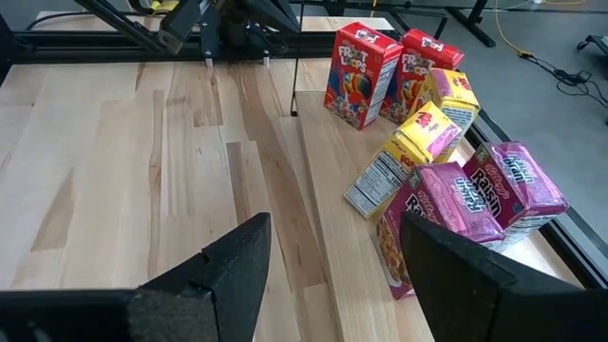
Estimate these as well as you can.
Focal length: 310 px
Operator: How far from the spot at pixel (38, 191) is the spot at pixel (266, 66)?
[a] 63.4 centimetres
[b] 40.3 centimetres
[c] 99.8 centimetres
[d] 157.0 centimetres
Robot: b
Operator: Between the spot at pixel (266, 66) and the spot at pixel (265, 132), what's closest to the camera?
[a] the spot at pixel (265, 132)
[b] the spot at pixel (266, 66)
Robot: a
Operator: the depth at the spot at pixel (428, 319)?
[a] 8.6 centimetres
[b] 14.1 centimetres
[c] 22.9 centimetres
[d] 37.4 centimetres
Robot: a
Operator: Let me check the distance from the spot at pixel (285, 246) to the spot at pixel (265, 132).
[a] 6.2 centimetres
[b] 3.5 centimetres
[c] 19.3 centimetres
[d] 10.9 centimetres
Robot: c
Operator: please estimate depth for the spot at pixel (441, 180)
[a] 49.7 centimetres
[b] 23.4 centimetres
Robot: b
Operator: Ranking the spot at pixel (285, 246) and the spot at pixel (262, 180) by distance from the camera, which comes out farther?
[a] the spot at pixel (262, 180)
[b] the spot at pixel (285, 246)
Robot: a
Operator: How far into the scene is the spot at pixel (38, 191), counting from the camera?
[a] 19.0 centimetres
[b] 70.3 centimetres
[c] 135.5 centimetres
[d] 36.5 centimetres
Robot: d
